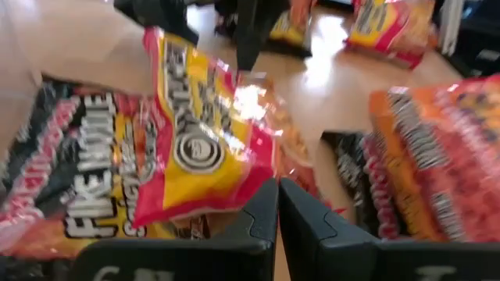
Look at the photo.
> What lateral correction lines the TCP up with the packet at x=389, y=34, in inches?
right: 7.3 in
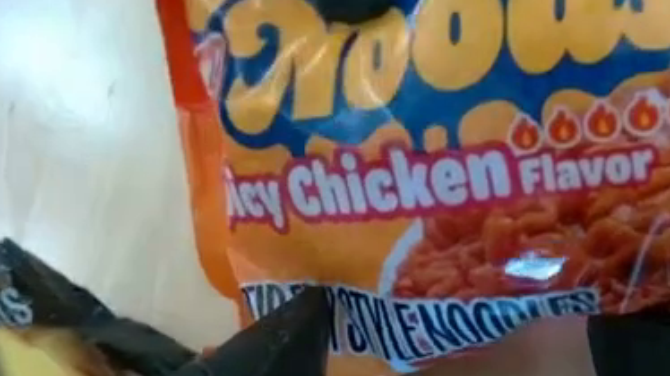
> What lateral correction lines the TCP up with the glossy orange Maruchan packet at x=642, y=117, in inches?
right: 0.8 in
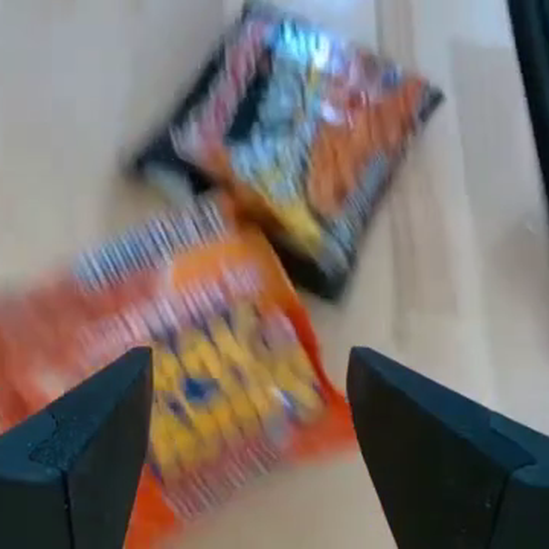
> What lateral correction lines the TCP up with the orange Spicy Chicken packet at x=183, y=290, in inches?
left: 0.7 in
